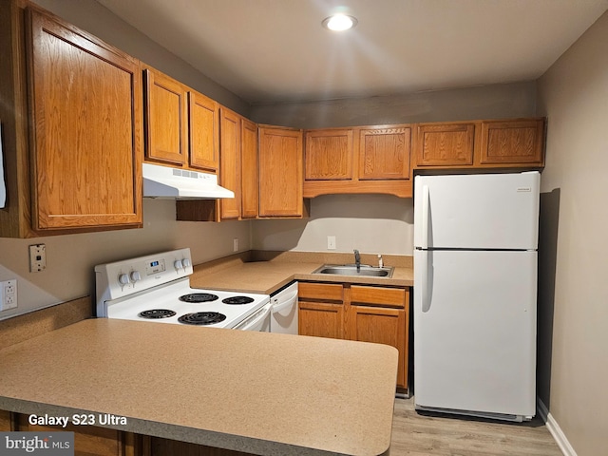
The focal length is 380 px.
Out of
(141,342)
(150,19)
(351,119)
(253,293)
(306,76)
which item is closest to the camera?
(141,342)

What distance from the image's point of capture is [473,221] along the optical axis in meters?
2.48

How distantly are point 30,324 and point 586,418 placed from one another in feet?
8.98

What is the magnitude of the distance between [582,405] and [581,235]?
3.02ft

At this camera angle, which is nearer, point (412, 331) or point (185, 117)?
point (185, 117)

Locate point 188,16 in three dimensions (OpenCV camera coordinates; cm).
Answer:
(-59, -108, 195)

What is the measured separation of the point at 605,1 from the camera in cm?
178

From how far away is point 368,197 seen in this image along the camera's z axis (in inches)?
135

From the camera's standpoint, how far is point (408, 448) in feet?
7.46

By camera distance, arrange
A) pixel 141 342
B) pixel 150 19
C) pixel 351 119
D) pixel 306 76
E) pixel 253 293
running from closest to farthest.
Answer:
pixel 141 342, pixel 150 19, pixel 253 293, pixel 306 76, pixel 351 119

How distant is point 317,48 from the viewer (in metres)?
2.35

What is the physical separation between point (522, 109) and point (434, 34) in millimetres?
1309

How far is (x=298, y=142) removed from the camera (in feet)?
10.5

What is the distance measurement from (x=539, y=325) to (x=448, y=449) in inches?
43.9

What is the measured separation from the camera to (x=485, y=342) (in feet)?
8.24

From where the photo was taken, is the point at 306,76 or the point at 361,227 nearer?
the point at 306,76

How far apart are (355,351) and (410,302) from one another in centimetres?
156

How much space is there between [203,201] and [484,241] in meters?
1.84

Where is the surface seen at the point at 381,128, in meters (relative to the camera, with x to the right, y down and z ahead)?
(0.61, -0.79, 3.03)

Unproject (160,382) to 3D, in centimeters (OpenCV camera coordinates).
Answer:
(-45, 49, 120)

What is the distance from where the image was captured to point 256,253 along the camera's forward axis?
12.3 ft

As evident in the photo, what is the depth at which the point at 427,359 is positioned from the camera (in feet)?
8.56

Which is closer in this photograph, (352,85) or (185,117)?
(185,117)
